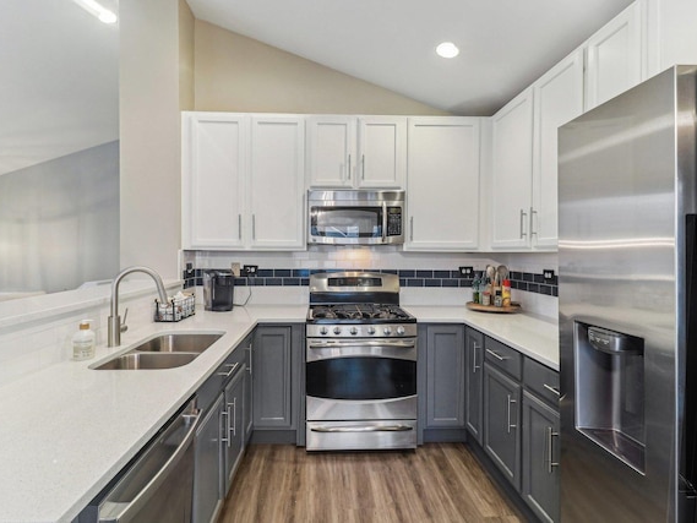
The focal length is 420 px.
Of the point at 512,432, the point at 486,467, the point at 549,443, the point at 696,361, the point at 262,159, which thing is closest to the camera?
the point at 696,361

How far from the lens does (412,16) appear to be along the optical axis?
8.01ft

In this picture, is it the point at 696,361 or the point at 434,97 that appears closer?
the point at 696,361

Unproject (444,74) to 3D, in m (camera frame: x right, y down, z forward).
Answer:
(0.66, -1.31, 2.94)

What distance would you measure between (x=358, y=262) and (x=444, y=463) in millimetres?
1566

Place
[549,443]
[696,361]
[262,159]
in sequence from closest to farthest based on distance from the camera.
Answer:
[696,361], [549,443], [262,159]

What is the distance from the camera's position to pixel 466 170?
320 centimetres

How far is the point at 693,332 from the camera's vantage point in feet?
3.37

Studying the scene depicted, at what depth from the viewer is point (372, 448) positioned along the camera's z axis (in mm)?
2749

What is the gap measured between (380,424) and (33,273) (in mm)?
2758

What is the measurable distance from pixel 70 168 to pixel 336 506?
309 centimetres

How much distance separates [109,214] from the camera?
3.22m

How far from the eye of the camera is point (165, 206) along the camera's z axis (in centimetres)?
298

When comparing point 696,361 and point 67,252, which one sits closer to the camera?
point 696,361

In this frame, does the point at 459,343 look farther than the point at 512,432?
Yes

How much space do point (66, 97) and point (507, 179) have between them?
3.28 metres

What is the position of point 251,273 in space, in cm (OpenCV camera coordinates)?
(-79, 10, 337)

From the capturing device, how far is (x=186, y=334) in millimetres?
2287

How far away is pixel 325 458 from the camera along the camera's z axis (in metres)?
2.70

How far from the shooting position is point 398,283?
11.2ft

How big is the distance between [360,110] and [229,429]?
2.59m

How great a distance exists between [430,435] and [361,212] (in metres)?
1.65

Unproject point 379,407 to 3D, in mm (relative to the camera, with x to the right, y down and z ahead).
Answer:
(197, 952, 2746)
